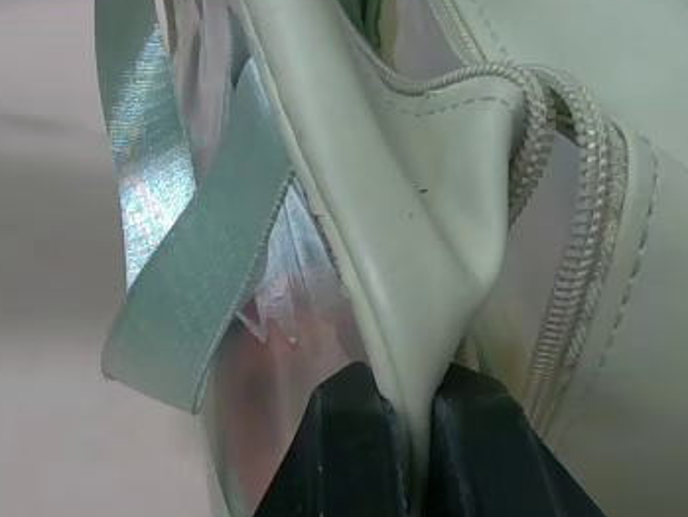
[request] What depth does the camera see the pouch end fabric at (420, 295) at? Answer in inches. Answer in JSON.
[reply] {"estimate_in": 3.2}
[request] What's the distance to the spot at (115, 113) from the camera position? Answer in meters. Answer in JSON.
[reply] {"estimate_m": 0.204}
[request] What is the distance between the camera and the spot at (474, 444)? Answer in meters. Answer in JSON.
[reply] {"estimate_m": 0.072}
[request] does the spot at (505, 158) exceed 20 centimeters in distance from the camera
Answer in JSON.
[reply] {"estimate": false}
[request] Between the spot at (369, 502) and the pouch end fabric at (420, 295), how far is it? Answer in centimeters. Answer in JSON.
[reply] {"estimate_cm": 2.3}
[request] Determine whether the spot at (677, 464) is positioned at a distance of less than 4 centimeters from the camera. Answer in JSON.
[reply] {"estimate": false}
